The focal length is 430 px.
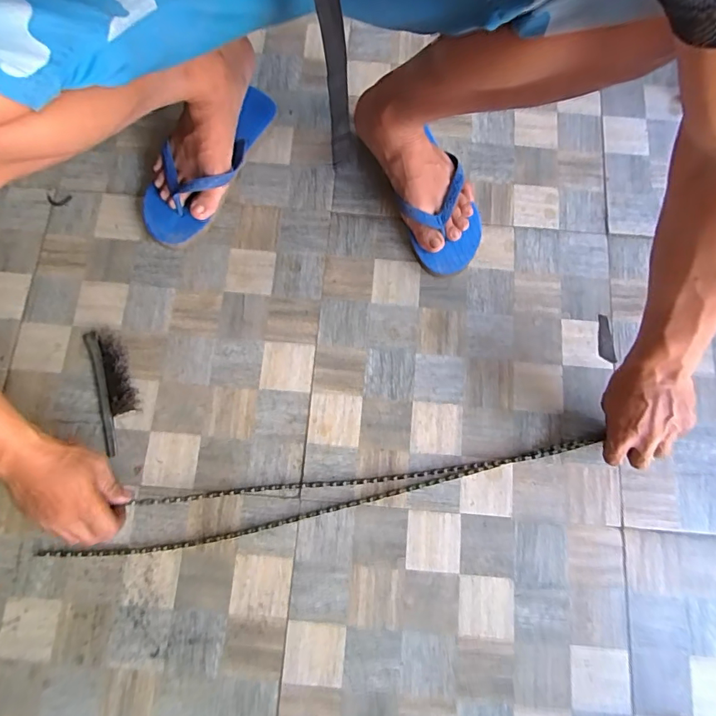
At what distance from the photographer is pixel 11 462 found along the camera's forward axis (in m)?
0.424

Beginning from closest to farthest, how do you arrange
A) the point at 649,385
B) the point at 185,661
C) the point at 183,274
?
the point at 649,385 → the point at 185,661 → the point at 183,274

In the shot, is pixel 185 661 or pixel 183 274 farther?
pixel 183 274

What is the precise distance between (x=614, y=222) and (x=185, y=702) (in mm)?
819

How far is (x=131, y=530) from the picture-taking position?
0.526 meters

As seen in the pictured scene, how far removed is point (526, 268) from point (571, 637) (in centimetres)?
46.3

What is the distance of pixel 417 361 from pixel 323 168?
0.319m

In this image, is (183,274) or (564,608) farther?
(183,274)

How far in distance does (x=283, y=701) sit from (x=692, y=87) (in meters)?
0.648

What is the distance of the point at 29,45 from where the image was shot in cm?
29.7

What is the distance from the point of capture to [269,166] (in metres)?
0.641

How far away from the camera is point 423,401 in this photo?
0.562 m

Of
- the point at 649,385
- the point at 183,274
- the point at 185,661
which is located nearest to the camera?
the point at 649,385

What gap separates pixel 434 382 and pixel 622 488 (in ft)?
0.875

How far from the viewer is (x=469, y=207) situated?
1.955ft

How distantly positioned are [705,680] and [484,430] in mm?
365

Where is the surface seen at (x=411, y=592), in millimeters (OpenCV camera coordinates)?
(64, 278, 511)

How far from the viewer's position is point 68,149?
14.71 inches

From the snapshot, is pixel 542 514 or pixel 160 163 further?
pixel 160 163

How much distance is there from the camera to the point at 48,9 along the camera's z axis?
299mm

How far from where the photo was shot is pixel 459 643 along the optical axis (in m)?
0.498

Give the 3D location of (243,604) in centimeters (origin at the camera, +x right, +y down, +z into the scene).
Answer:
(-13.6, 29.1, 50.9)

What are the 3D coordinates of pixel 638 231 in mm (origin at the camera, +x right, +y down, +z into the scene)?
(398, -179, 612)
